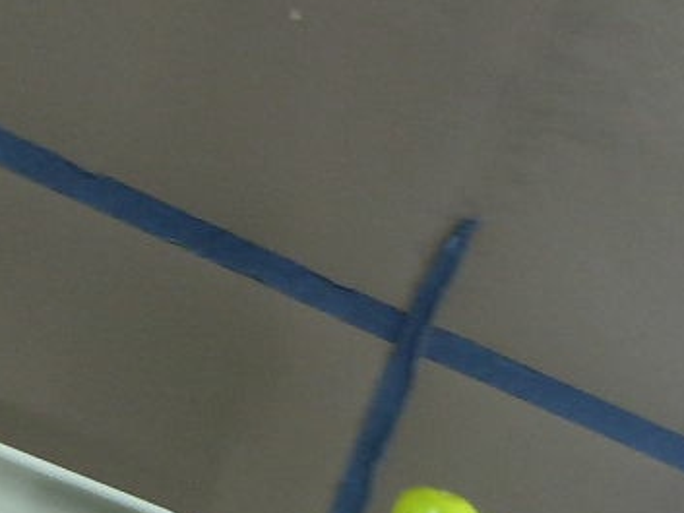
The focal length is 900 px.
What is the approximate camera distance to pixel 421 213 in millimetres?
267

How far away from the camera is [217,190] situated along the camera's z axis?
26.0 centimetres

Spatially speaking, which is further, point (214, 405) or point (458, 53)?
point (458, 53)

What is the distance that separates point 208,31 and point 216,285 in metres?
0.07

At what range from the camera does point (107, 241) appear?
254mm

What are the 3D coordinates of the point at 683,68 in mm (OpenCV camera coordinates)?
(106, -58, 285)

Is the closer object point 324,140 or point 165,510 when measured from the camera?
point 165,510

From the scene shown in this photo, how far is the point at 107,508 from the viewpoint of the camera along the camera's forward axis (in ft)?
0.78

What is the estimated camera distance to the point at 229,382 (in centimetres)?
25.3

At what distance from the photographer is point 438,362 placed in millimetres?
262

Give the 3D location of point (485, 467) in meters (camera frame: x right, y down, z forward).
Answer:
(0.042, 0.062, 0.259)

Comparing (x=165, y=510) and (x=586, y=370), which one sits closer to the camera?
(x=165, y=510)

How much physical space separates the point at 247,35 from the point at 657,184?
132mm

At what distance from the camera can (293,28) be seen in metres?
0.27

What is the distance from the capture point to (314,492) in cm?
25.1

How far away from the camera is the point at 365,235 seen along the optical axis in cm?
26.4

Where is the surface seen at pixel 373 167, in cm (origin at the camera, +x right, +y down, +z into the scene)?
(0.9, -2.6, 26.7)

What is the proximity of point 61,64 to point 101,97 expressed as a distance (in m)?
0.01

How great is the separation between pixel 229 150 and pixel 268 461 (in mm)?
90

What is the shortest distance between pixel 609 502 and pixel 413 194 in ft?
0.36
